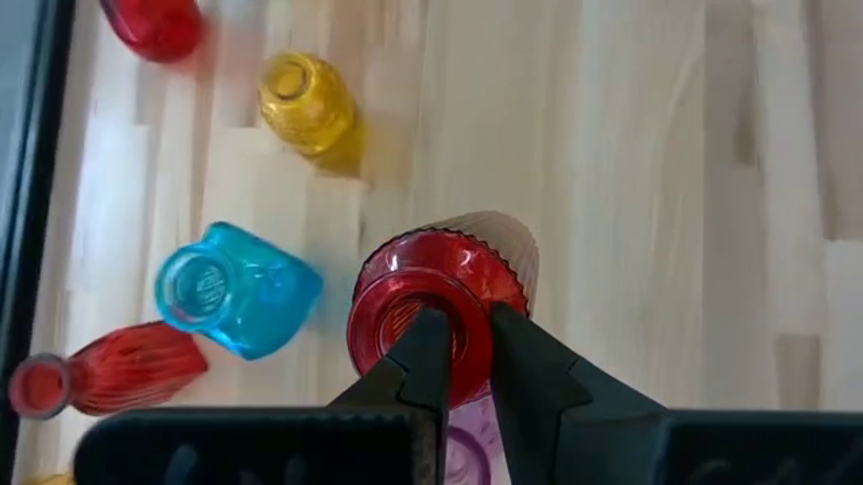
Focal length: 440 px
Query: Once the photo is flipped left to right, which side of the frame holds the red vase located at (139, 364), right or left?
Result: right
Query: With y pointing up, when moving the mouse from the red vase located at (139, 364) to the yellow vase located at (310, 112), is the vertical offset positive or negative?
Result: positive
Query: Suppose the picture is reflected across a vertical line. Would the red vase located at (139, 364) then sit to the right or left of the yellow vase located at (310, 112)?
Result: right
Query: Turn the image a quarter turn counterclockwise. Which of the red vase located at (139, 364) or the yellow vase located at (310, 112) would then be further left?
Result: the yellow vase
